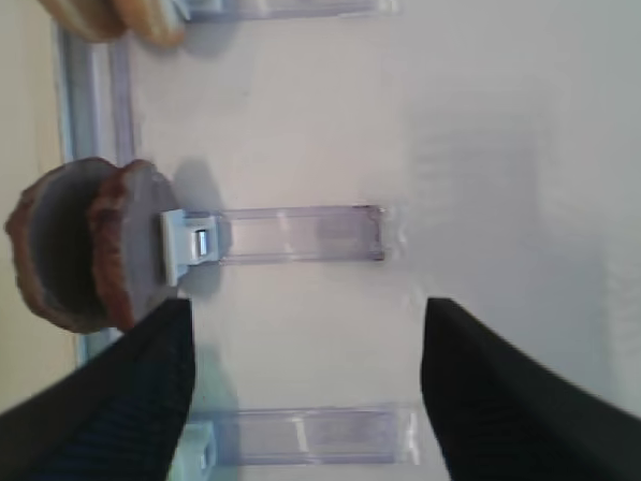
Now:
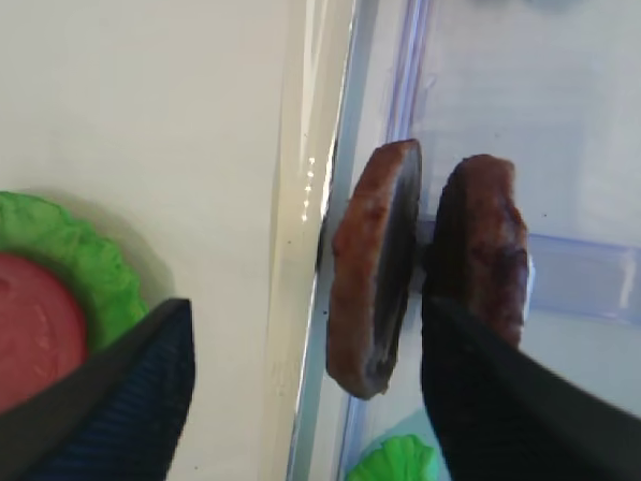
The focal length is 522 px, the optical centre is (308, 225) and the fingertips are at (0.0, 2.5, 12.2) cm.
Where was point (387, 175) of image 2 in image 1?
[43, 181]
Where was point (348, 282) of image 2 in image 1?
[15, 249]
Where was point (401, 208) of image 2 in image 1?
[73, 200]
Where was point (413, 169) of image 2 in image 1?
[88, 176]
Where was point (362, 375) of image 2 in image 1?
[44, 309]
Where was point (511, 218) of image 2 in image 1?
[112, 193]
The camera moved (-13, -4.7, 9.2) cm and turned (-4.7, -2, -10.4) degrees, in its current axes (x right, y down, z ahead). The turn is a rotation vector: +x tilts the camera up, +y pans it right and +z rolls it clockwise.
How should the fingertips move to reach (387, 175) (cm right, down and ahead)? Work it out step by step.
Same point in image 1: (43, 181)
Lens distortion: small
With the camera's turn undone = (43, 181) rotated by (4.7, 2, 10.4) degrees = (78, 93)
Parallax in x = 78 - 387 = -309 px
Pixels from centre = 78 - 308 = -230 px
Depth = (focal length * move right - pixels from centre * move ahead) / parallax = (522 * (-13) - (-230) * 9.2) / (-309) = (-6786 - (-2116)) / (-309) = -4670 / (-309) = 15.1 cm
Right of the camera = (x - centre x) * depth / focal length = (387 - 308) * 15.1 / 522 = 2.3 cm
Down from the camera = (y - centre y) * depth / focal length = (175 - 225) * 15.1 / 522 = -1.4 cm
Offset = (right, down, depth) - fingertips = (2.3, -1.4, 15.1) - (0.0, 2.5, 12.2) = (2.3, -3.9, 2.9) cm
Between the fingers? no
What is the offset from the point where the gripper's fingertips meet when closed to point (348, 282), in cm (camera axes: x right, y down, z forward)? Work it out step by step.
Same point in image 1: (15, 249)
Lens distortion: small
With the camera's turn undone = (15, 249) rotated by (4.7, 2, 10.4) degrees = (42, 155)
Parallax in x = 42 - 348 = -306 px
Pixels from centre = 42 - 308 = -266 px
Depth = (focal length * move right - pixels from centre * move ahead) / parallax = (522 * (-13) - (-266) * 9.2) / (-306) = (-6786 - (-2447.2)) / (-306) = -4338.8 / (-306) = 14.2 cm
Right of the camera = (x - centre x) * depth / focal length = (348 - 308) * 14.2 / 522 = 1.1 cm
Down from the camera = (y - centre y) * depth / focal length = (282 - 225) * 14.2 / 522 = 1.6 cm
Offset = (right, down, depth) - fingertips = (1.1, 1.6, 14.2) - (0.0, 2.5, 12.2) = (1.1, -0.9, 2.0) cm
Between the fingers? no
